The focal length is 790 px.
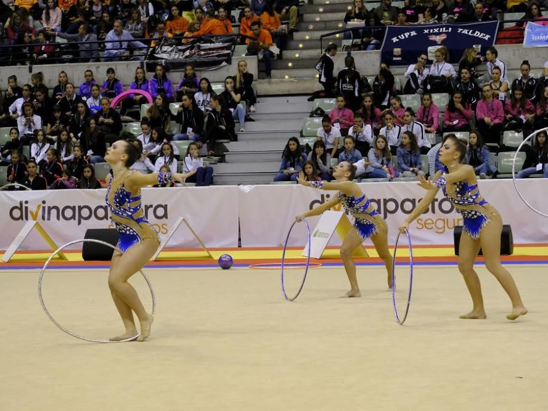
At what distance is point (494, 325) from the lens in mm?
6660

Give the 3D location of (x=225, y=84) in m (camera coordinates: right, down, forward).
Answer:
(-1.09, -2.73, 17.74)

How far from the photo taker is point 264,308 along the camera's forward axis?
783cm

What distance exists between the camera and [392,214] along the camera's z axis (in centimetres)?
1351

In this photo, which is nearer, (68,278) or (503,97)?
(68,278)

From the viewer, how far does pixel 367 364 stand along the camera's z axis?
5.21 meters

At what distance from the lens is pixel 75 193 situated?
14182 mm

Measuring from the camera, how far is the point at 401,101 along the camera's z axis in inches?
656

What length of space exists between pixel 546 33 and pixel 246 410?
15.3 meters

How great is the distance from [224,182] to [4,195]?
14.8ft

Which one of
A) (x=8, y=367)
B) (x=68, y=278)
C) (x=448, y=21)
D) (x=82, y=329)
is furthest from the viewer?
(x=448, y=21)

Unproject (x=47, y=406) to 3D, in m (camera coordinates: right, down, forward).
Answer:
(-1.24, 1.10, 4.28)

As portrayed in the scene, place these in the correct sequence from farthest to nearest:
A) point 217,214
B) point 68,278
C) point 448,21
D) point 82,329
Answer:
point 448,21 > point 217,214 > point 68,278 > point 82,329

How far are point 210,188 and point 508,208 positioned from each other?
515 centimetres

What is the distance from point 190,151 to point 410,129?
4.34 metres

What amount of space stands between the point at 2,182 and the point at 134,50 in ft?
16.7

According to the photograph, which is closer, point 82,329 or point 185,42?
point 82,329

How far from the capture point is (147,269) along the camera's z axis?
11657mm

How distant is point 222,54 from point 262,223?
6341 mm

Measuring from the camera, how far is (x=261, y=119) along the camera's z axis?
1848 centimetres

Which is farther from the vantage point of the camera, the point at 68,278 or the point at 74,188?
the point at 74,188

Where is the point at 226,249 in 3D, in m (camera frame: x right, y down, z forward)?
(-0.84, 0.78, 13.95)

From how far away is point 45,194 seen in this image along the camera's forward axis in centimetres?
1428
